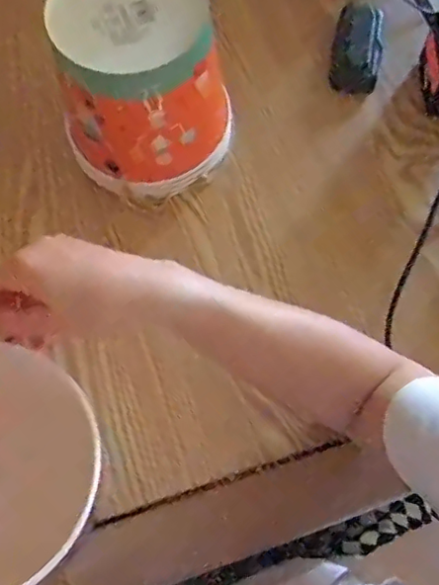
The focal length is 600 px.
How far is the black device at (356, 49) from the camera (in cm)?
65.0
